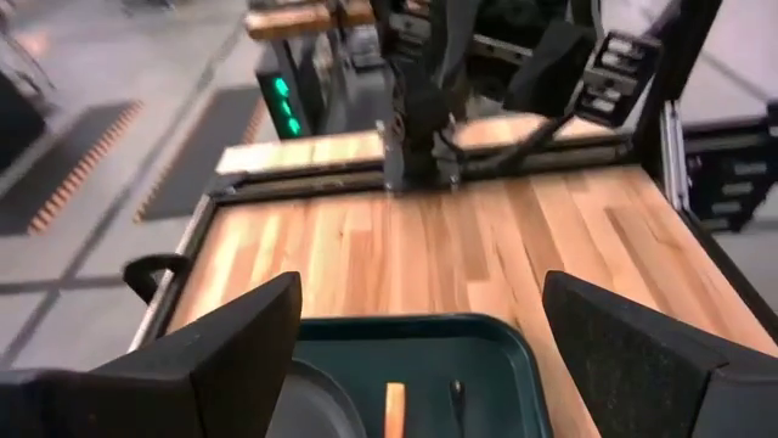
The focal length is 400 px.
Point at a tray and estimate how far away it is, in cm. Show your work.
Location: (422, 352)
Edge pixels: (330, 375), (537, 375)
Span in pixels = 537 − 330 = 207 px
True span ≈ 23.0 cm
Distance from the camera = focal length × true span / span in pixels = 400 × 23.0 / 207 = 44.4 cm
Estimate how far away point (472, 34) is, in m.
0.248
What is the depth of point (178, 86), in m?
3.074
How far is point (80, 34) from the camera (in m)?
4.285
